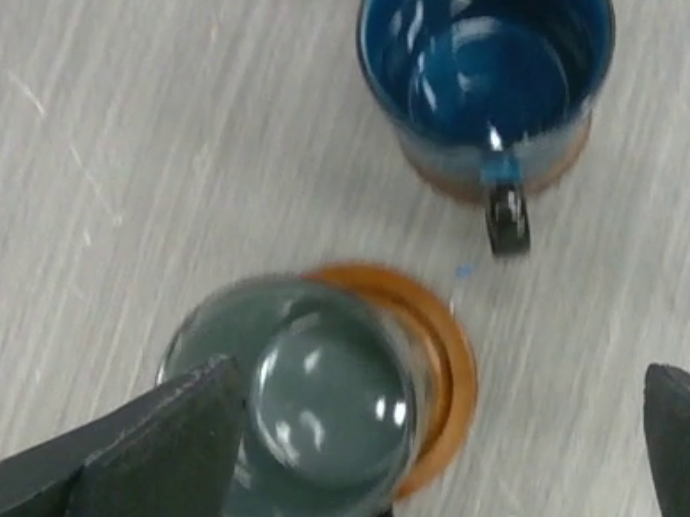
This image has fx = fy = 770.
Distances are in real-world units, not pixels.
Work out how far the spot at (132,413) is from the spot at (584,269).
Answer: Close to 258mm.
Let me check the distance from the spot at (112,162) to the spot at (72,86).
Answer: Best guess: 45mm.
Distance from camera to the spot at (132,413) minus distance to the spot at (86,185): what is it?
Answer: -274mm.
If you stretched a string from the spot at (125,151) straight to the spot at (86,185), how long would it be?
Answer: 25mm or so.
